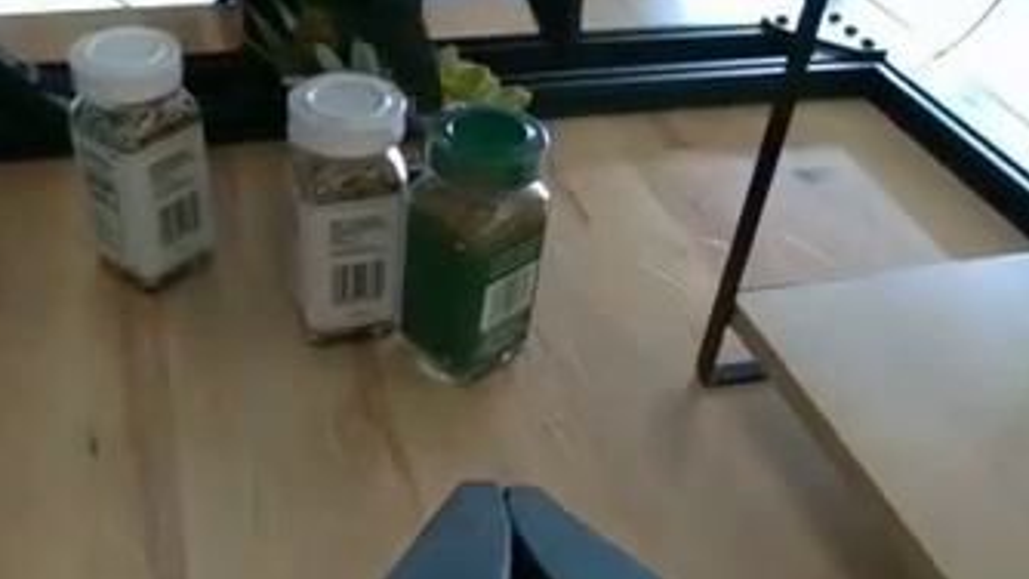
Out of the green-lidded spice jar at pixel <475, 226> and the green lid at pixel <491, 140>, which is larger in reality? green-lidded spice jar
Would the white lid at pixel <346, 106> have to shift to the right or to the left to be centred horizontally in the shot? right
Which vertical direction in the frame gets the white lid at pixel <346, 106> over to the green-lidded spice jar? down
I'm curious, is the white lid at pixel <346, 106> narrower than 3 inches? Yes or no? yes
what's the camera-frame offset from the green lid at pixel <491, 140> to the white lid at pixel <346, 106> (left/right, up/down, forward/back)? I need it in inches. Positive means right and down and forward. -2.1, -0.6, 0.5
